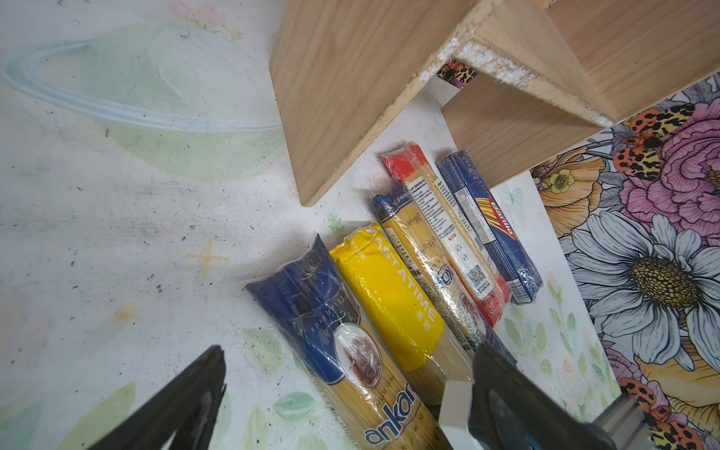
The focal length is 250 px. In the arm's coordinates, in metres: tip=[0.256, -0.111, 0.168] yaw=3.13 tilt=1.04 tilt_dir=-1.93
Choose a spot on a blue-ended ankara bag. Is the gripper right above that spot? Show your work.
Blue-ended ankara bag: at (335, 331)
Spot straight below the gripper: (255, 360)
Offset right in the image ≈ 0.060 m
Offset up in the image ≈ 0.022 m
Image right, in the arm's axes = (cos(yaw), sin(yaw)) = (cos(3.13), sin(3.13)) = (-1.000, 0.012)
Image up, in the arm's axes = (-sin(yaw), cos(yaw)) = (-0.012, -1.000)
Move = offset right × image right + offset up × image up = 0.060 × (-1.000, 0.012) + 0.022 × (-0.012, -1.000) = (-0.060, -0.021) m
Target = tip + move = (0.256, -0.111) + (-0.060, -0.021) = (0.196, -0.132) m
Distance to move = √((-0.060)² + (-0.021)²) = 0.064 m
Lined up (within 0.02 m)? 0.064 ≥ 0.02, so no
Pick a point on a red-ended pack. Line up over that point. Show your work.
Red-ended pack: at (440, 210)
Spot straight below the gripper: (255, 360)
Offset right in the image ≈ 0.230 m
Offset up in the image ≈ 0.183 m
Image right, in the arm's axes = (cos(yaw), sin(yaw)) = (cos(3.13), sin(3.13)) = (-1.000, 0.012)
Image up, in the arm's axes = (-sin(yaw), cos(yaw)) = (-0.012, -1.000)
Move = offset right × image right + offset up × image up = 0.230 × (-1.000, 0.012) + 0.183 × (-0.012, -1.000) = (-0.232, -0.180) m
Target = tip + move = (0.256, -0.111) + (-0.232, -0.180) = (0.024, -0.291) m
Distance to move = √((-0.232)² + (-0.180)²) = 0.294 m
Already lined up (within 0.02 m)? 0.294 ≥ 0.02, so no
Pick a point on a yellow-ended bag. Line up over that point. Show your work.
Yellow-ended bag: at (389, 296)
Spot straight below the gripper: (255, 360)
Offset right in the image ≈ 0.124 m
Offset up in the image ≈ 0.055 m
Image right, in the arm's axes = (cos(yaw), sin(yaw)) = (cos(3.13), sin(3.13)) = (-1.000, 0.012)
Image up, in the arm's axes = (-sin(yaw), cos(yaw)) = (-0.012, -1.000)
Move = offset right × image right + offset up × image up = 0.124 × (-1.000, 0.012) + 0.055 × (-0.012, -1.000) = (-0.125, -0.054) m
Target = tip + move = (0.256, -0.111) + (-0.125, -0.054) = (0.131, -0.165) m
Distance to move = √((-0.125)² + (-0.054)²) = 0.136 m
Already lined up (within 0.02 m)? 0.136 ≥ 0.02, so no
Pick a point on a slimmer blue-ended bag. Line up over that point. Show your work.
Slimmer blue-ended bag: at (416, 241)
Spot straight below the gripper: (255, 360)
Offset right in the image ≈ 0.172 m
Offset up in the image ≈ 0.124 m
Image right, in the arm's axes = (cos(yaw), sin(yaw)) = (cos(3.13), sin(3.13)) = (-1.000, 0.012)
Image up, in the arm's axes = (-sin(yaw), cos(yaw)) = (-0.012, -1.000)
Move = offset right × image right + offset up × image up = 0.172 × (-1.000, 0.012) + 0.124 × (-0.012, -1.000) = (-0.173, -0.122) m
Target = tip + move = (0.256, -0.111) + (-0.173, -0.122) = (0.083, -0.233) m
Distance to move = √((-0.173)² + (-0.122)²) = 0.212 m
Already lined up (within 0.02 m)? 0.212 ≥ 0.02, so no
